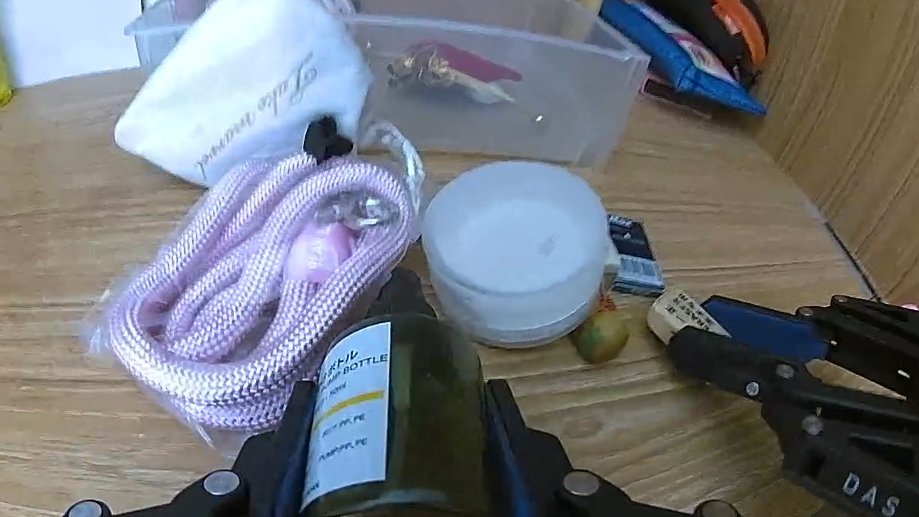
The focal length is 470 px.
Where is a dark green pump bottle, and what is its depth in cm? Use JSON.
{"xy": [397, 501], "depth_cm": 6.9}
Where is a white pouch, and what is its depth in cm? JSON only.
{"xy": [264, 63], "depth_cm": 15.4}
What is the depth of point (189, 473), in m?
0.120
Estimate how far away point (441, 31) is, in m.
0.189
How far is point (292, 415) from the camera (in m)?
0.096
